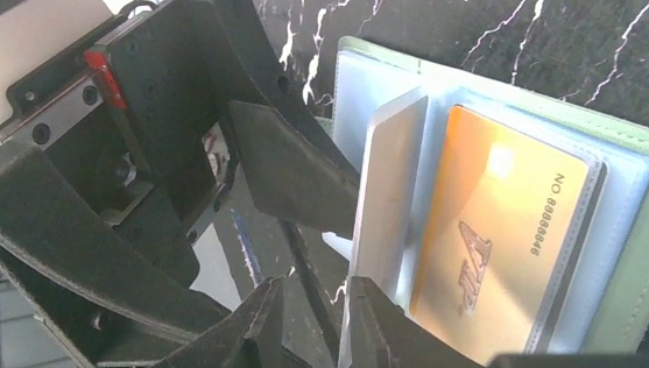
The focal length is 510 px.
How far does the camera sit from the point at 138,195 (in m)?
0.18

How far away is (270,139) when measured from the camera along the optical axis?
0.646 feet

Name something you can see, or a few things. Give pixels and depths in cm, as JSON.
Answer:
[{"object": "grey card", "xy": [387, 204], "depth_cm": 16.9}]

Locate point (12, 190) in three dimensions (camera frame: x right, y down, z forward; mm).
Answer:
(-72, 2, 116)

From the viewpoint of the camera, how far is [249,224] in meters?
0.40

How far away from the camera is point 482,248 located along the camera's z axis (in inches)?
6.21

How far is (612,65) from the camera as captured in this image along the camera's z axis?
0.13m

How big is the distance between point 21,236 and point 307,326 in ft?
0.77

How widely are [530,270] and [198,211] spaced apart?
13.1 cm

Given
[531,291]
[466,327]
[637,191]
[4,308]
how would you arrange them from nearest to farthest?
1. [637,191]
2. [531,291]
3. [466,327]
4. [4,308]

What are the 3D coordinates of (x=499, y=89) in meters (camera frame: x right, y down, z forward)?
(0.054, -0.029, 0.159)

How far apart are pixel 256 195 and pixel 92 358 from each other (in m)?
0.10

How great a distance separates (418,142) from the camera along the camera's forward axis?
0.17 meters

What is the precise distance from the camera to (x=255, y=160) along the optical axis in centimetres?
21.0

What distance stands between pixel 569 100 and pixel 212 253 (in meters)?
0.42

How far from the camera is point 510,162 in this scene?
14.6 cm

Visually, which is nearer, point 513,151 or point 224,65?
point 513,151

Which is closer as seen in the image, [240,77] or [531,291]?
[531,291]
